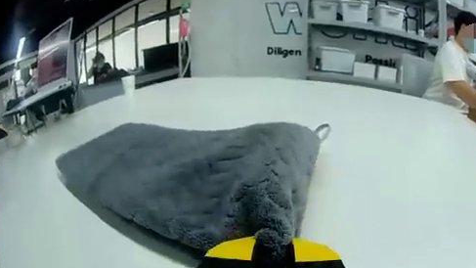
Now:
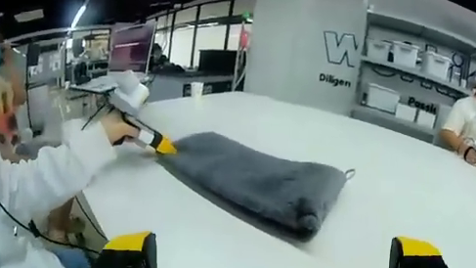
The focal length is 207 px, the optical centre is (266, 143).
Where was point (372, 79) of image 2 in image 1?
[323, 42]
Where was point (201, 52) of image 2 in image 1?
[144, 51]
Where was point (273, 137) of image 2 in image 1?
[209, 113]
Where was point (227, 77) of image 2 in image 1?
[172, 70]
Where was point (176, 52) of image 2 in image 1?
[120, 57]
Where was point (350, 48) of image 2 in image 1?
[295, 16]
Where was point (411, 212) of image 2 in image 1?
[422, 175]
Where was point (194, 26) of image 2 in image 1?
[134, 28]
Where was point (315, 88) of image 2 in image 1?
[264, 63]
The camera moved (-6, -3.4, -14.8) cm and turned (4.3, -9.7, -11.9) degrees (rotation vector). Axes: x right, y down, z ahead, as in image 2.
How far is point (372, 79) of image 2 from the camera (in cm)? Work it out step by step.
Same point in image 1: (323, 42)
Lens distortion: too large to triangulate
Depth by eye ≈ 242.9 cm
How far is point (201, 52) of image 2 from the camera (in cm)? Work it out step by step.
Same point in image 1: (144, 51)
Lens distortion: too large to triangulate
Depth by eye ≈ 400.0 cm
